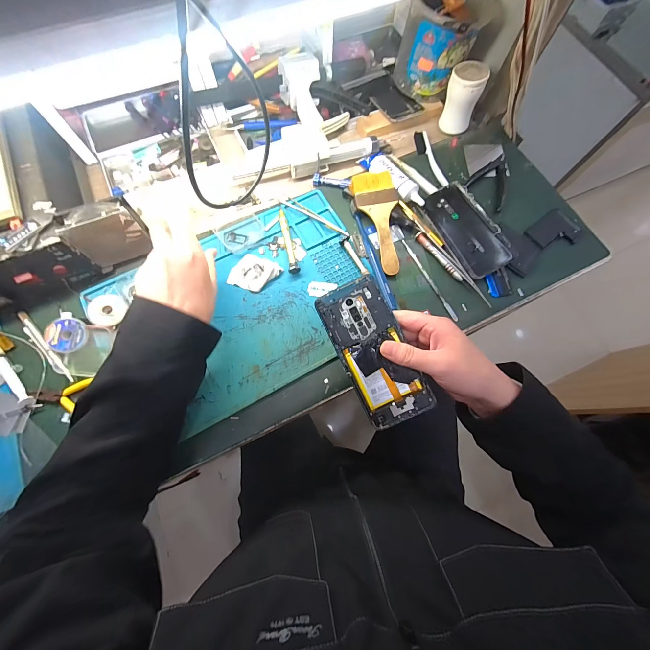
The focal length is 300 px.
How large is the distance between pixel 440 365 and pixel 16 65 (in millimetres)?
413

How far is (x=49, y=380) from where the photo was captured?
0.372m

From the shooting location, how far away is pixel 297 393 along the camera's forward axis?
37.8 centimetres

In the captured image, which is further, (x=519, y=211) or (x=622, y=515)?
(x=519, y=211)

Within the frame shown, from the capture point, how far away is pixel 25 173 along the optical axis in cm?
36.6

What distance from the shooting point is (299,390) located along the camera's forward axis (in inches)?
14.90

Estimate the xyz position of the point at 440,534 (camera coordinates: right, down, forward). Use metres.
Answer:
(0.118, 0.215, 0.303)

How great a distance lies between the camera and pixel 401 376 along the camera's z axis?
31.7cm

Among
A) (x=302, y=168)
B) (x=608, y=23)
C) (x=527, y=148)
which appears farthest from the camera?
(x=527, y=148)

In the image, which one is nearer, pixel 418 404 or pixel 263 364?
pixel 418 404

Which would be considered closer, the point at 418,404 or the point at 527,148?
the point at 418,404

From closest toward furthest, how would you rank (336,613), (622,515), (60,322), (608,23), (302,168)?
1. (336,613)
2. (622,515)
3. (60,322)
4. (302,168)
5. (608,23)

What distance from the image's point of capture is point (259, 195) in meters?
0.471

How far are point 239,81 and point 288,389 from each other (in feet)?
1.721

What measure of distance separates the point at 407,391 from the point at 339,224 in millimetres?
271

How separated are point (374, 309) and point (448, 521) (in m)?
0.254

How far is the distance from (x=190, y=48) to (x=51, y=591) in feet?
1.986

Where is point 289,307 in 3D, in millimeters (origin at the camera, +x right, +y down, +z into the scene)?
(-50, -25, 412)

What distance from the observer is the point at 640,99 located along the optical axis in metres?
0.757

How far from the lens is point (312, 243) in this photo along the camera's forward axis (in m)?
0.442

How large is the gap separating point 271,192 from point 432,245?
0.872ft

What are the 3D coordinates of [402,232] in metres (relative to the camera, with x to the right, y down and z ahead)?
(0.119, -0.143, 0.454)

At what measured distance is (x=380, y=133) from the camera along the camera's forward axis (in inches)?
19.80
